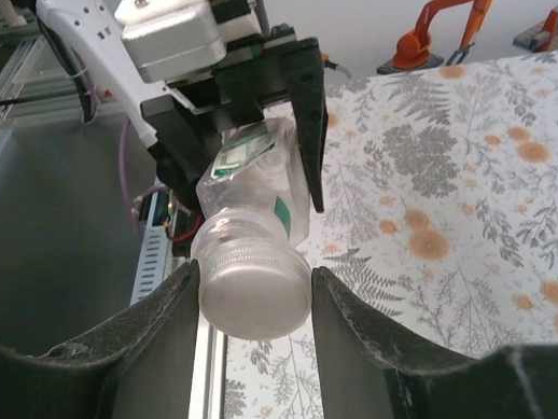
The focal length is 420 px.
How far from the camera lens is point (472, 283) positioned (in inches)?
19.65

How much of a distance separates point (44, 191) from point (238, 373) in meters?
0.48

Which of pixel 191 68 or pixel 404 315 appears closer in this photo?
pixel 191 68

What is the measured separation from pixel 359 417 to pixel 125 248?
1.907 ft

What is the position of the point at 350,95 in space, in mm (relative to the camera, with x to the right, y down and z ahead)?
(125, -199, 751)

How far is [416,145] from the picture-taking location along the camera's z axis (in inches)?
25.63

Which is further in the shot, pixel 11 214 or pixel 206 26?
pixel 11 214

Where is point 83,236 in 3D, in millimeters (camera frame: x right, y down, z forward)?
(-300, 41, 634)

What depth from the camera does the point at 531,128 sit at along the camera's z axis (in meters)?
0.64

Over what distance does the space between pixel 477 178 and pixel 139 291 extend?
1.599 feet

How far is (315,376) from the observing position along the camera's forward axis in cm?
45.7

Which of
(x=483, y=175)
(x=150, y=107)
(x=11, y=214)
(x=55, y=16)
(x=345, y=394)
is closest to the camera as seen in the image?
(x=345, y=394)

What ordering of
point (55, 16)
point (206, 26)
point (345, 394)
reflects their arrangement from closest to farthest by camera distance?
point (345, 394) → point (206, 26) → point (55, 16)

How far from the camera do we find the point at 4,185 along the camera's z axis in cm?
73.9

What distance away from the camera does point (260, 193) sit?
8.95 inches

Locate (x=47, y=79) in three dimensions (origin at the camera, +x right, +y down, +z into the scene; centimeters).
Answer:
(-53.1, -29.9, 95.2)

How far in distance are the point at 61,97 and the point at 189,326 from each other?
36.70 inches

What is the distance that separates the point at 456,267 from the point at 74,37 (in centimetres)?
51.4

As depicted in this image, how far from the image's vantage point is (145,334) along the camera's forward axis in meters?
0.08

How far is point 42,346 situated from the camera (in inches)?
20.72

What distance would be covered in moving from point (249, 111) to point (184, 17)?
12.1 centimetres

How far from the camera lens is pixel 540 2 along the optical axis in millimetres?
750

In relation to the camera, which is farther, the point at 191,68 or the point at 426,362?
the point at 191,68
